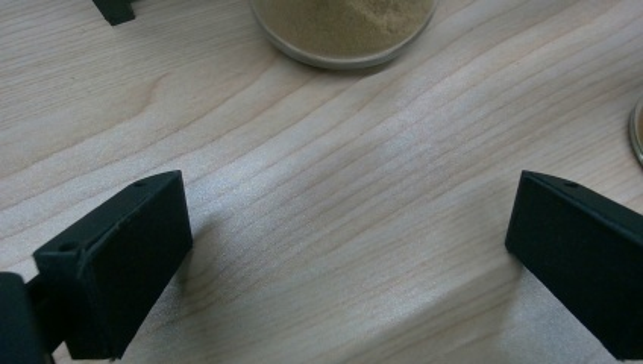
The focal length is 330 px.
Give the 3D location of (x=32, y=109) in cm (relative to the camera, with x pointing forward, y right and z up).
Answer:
(13.2, -11.7, 2.9)

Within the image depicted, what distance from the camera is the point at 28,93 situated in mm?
135

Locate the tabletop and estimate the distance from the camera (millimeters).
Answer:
(341, 188), 119 millimeters

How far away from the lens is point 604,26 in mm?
155

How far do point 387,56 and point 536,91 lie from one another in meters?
0.07

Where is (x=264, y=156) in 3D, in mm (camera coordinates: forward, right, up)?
(124, -22, 10)

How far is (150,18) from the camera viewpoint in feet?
0.50

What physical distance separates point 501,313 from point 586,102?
98mm

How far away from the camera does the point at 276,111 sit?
0.13 m

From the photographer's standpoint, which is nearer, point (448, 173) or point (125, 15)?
point (448, 173)

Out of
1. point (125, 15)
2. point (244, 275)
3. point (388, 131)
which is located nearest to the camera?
point (244, 275)

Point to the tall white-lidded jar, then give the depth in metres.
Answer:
[345, 29], 0.136 metres

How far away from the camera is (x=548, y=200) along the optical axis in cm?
7.7

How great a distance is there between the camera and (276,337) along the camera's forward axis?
0.326 ft

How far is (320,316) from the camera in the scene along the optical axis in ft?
0.33

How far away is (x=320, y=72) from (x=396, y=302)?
96 millimetres

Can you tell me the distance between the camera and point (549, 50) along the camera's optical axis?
0.15 meters

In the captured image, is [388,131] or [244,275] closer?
[244,275]

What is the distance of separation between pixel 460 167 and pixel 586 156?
50 millimetres
